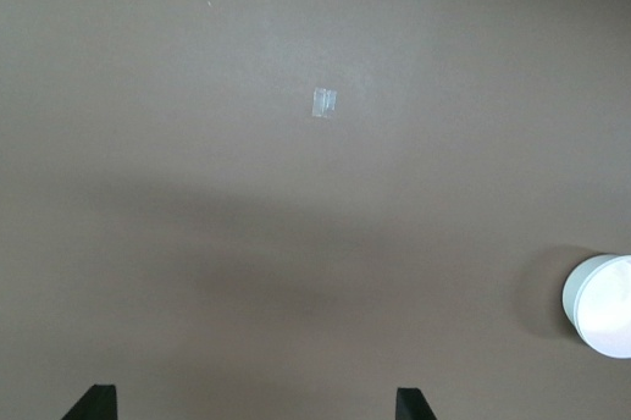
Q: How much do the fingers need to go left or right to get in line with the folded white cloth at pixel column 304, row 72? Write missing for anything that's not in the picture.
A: missing
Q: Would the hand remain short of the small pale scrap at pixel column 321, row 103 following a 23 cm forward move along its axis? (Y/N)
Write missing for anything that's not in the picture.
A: Y.
